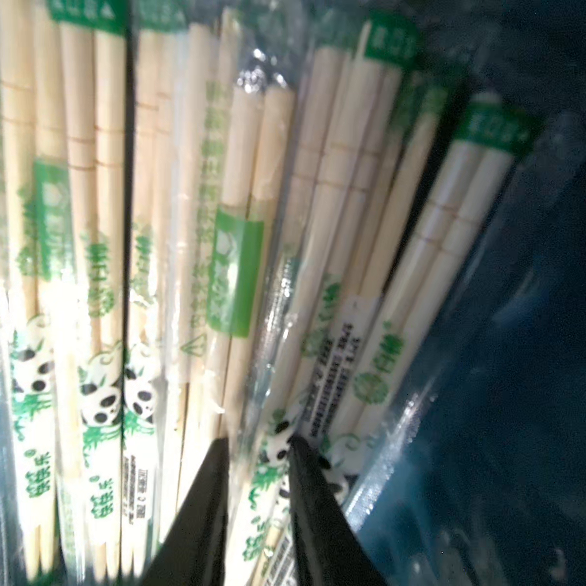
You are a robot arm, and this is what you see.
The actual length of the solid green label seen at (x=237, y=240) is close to 1.1 in.
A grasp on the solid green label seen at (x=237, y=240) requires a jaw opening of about 0.5 in.
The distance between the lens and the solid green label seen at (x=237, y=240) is 3.0 in.
